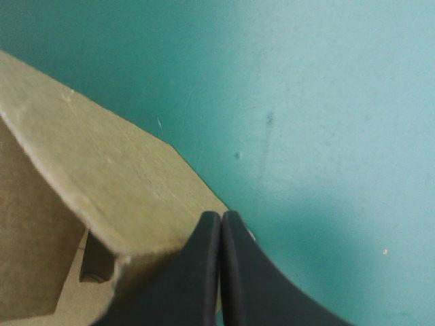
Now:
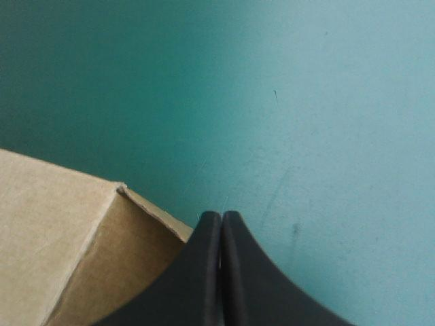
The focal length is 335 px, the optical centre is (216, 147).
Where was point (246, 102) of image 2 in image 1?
out of view
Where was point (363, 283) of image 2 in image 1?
[351, 169]
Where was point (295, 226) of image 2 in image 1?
[269, 116]
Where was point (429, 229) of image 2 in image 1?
[431, 97]
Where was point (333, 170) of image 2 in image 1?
[312, 43]
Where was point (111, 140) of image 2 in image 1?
[55, 48]
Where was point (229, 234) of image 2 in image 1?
on the gripper
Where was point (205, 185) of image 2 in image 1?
[164, 83]
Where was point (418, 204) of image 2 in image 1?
[418, 69]
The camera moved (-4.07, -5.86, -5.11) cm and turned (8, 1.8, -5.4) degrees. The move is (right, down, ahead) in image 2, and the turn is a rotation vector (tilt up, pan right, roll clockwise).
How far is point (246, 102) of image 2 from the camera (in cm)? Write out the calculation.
Same point in image 1: out of view, so can't triangulate
Depth by eye ≈ 37.3 cm
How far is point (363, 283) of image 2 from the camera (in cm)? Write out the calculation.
Same point in image 1: (351, 169)
Lens distortion: small
Corrected for the turn = (351, 169) rotated by (-8, -1.8, 5.4) degrees = (337, 228)
Shift in y = 228 - 283 = -55 px
Pixels from centre = 228 - 147 = 81 px
Depth = (focal length · move down - pixels from centre · move ahead) / shift = (335 · (-5.86) - 81 · (-5.11)) / (-55) = (-1963.1 - (-413.91)) / (-55) = -1549.19 / (-55) = 28.2 cm
